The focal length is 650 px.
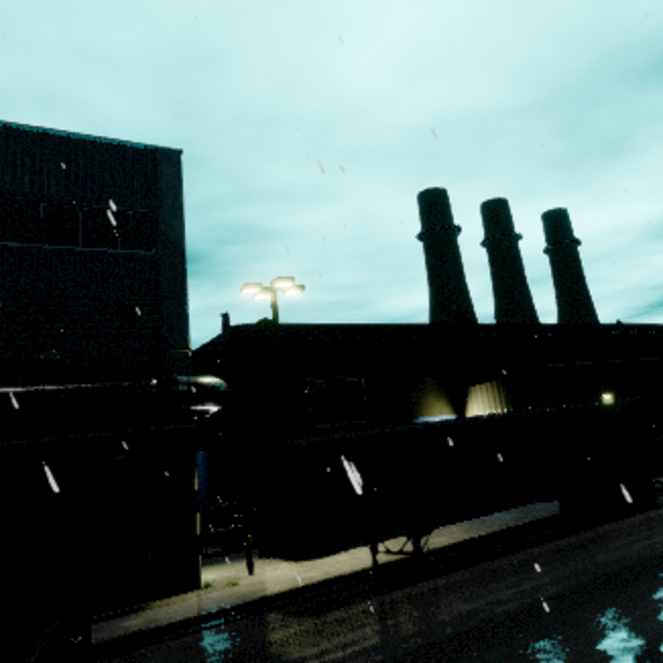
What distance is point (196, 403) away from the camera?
2183 cm

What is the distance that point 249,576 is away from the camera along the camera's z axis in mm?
22747

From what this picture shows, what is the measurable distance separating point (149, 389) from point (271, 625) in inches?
316

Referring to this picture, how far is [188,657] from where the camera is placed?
14.7 metres

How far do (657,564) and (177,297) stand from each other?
54.7 ft

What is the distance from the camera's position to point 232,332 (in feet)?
116

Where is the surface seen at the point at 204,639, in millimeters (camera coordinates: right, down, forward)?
(-2666, 6740, 16068)

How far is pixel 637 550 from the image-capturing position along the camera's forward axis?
16.8 m

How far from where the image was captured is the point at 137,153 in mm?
24000

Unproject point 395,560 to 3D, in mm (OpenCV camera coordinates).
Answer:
(2083, 6729, 20444)

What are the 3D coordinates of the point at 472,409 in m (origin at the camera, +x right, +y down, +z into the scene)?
(9.06, 4.74, 40.83)

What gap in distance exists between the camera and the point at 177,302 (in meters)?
23.4

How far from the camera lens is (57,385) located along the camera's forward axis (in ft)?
65.5

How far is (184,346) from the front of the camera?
76.0ft
